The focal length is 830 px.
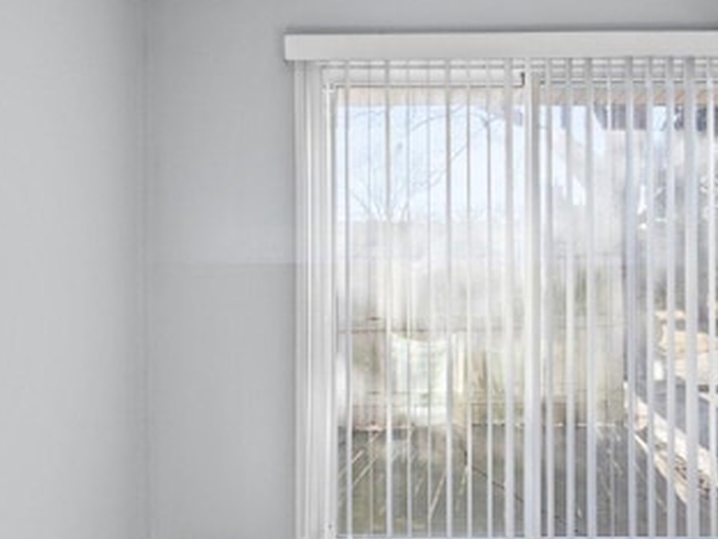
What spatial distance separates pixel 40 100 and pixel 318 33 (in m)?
1.21

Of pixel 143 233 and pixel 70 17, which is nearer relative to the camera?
pixel 70 17

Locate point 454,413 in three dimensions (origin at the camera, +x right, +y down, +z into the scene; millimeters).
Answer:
(410, 607, 3466)

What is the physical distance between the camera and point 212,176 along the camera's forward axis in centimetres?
363

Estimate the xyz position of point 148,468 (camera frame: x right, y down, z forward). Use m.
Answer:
(-0.86, 0.84, 3.65)

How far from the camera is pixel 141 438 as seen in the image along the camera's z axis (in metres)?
3.61

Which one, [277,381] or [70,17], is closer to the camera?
[70,17]

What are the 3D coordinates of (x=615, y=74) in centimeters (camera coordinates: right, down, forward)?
(109, -82, 338)

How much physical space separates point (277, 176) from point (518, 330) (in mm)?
1216

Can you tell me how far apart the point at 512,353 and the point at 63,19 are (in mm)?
2073

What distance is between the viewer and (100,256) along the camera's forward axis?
3.24 m

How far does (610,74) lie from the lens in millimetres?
3377

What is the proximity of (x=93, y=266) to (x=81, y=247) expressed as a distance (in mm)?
110

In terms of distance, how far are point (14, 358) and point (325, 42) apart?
5.54 feet

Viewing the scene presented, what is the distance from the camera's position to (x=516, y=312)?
3.47 metres

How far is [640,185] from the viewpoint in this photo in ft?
11.0

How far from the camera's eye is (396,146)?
3.50 metres

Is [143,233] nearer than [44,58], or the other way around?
[44,58]

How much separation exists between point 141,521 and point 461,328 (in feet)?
5.04

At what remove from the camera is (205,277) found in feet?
11.9

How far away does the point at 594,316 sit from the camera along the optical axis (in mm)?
3376
